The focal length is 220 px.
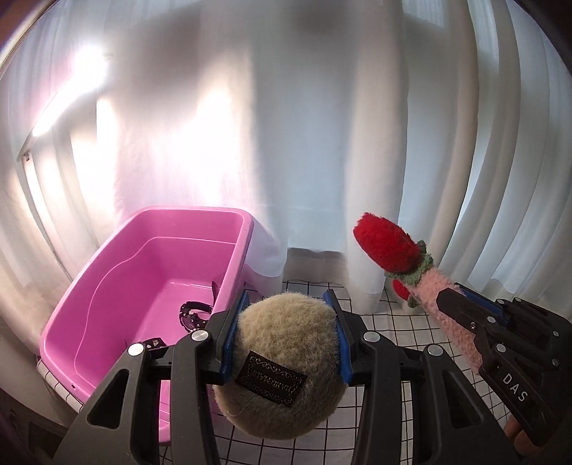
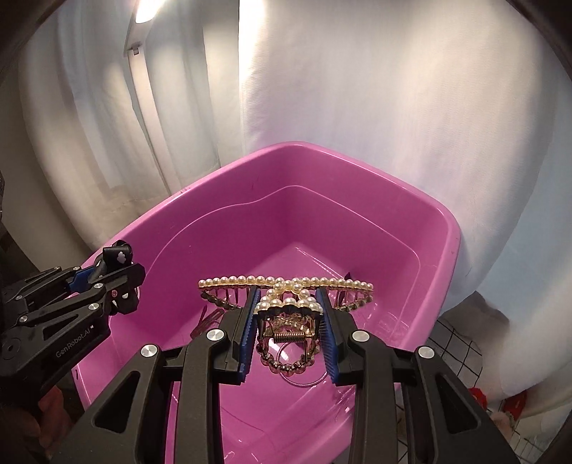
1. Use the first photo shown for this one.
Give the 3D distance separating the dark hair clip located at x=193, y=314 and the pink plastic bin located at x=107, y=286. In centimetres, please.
About 16.1 cm apart.
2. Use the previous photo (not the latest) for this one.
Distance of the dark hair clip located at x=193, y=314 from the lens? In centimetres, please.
The camera is 33.3 cm from the dark hair clip located at x=193, y=314.
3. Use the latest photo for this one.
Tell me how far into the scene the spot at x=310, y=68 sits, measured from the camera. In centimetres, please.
I'd say 19.5 cm.
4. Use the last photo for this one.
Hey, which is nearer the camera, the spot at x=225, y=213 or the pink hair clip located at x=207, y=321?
Pretty sure it's the spot at x=225, y=213.
